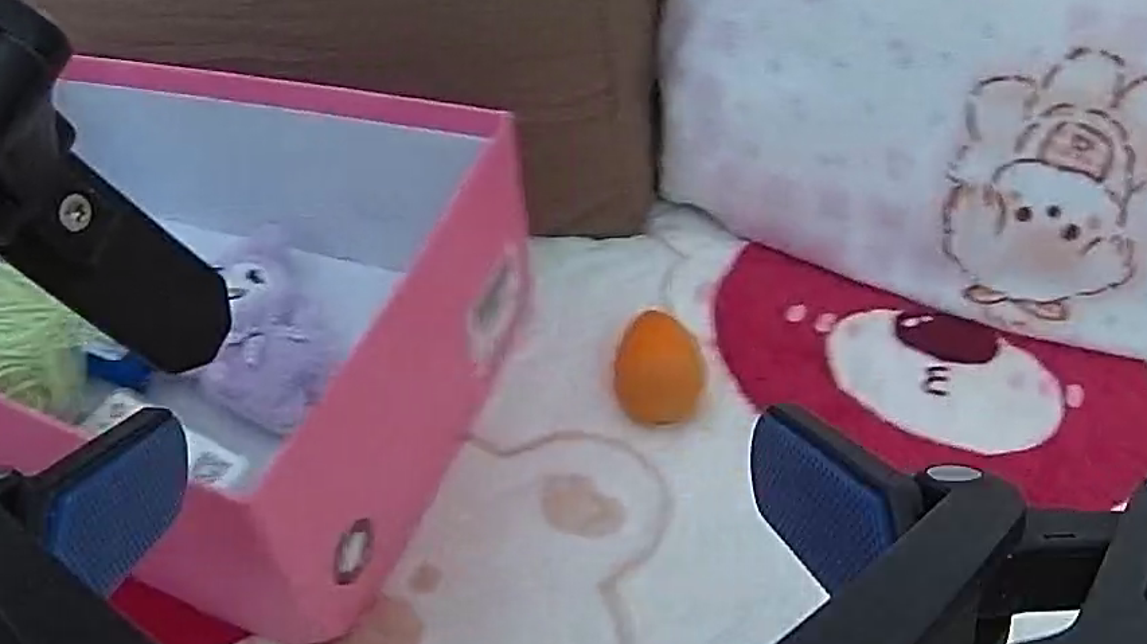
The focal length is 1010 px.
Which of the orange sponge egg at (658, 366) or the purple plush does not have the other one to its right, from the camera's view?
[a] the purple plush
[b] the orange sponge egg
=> b
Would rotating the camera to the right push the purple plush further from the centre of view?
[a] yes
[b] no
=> a
